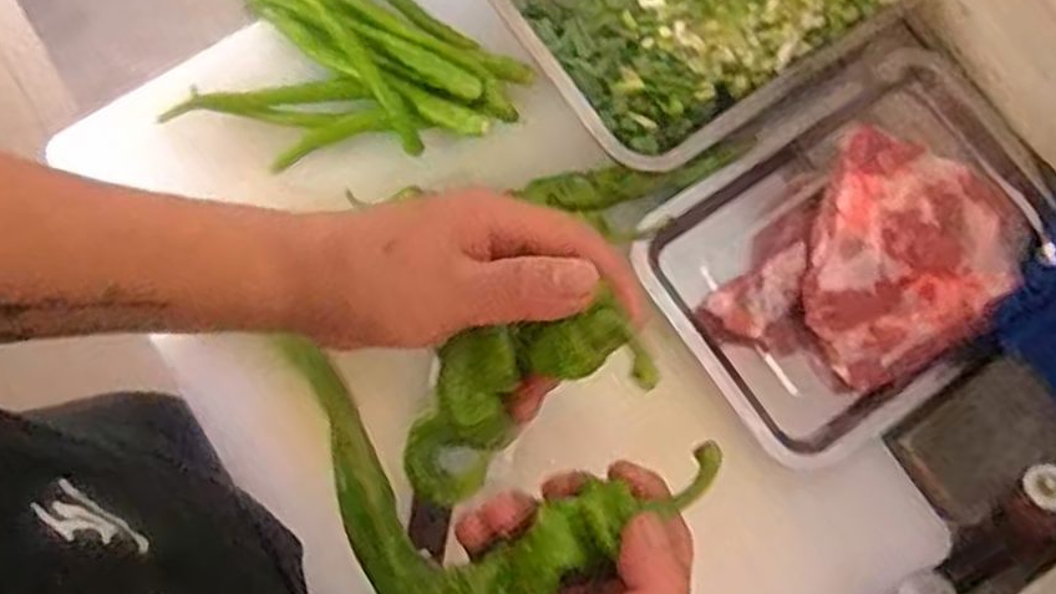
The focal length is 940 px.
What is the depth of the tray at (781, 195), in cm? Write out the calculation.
Endpoints: (706, 376), (1019, 139)
Actual size ≈ 27.7 cm
Size in pixels = √((1019 − 706)² + (376 − 139)²) = 393 px
Depth = focal length × actual size ÷ size in pixels = 940 × 27.7 ÷ 393 = 66.3 cm
